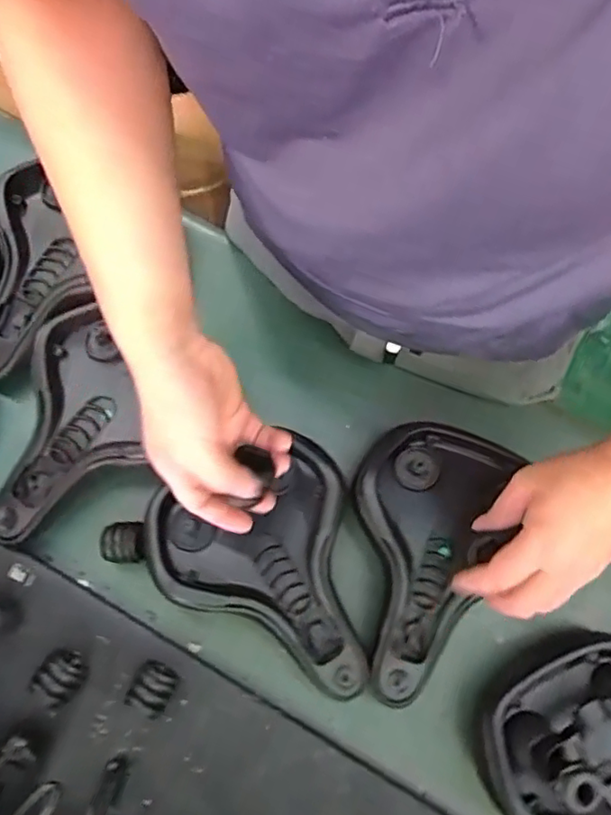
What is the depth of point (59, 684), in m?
0.496
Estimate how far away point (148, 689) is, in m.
0.502
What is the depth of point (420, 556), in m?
0.523
